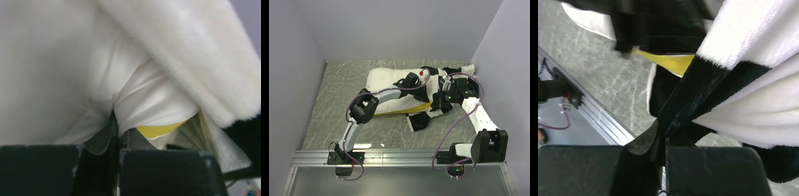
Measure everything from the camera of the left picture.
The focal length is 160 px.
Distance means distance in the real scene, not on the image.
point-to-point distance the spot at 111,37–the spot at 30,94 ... 8.1 cm
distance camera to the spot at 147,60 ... 12.3 cm
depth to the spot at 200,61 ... 11.1 cm
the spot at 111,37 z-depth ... 12.5 cm
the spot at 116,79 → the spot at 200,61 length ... 6.2 cm
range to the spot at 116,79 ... 12.4 cm
